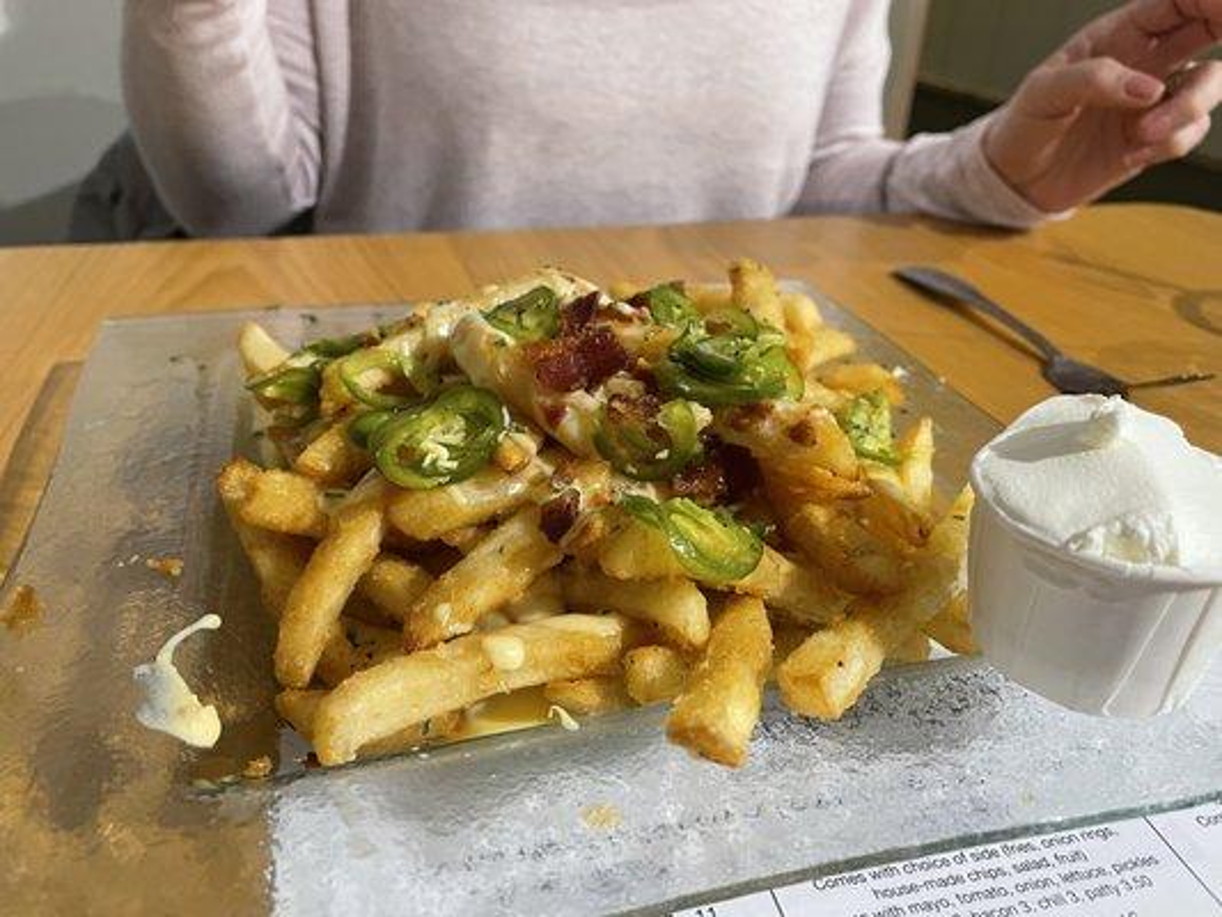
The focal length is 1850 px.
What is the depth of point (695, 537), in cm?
44.2
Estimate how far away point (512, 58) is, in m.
0.795
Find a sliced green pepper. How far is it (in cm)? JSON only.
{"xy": [730, 363], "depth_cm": 47.6}
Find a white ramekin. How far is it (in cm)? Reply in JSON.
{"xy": [1087, 620], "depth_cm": 43.3}
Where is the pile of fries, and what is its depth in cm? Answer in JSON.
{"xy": [590, 516], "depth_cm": 45.2}
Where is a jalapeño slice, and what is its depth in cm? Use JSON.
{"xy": [439, 439], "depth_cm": 46.5}
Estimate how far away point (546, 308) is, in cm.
50.5
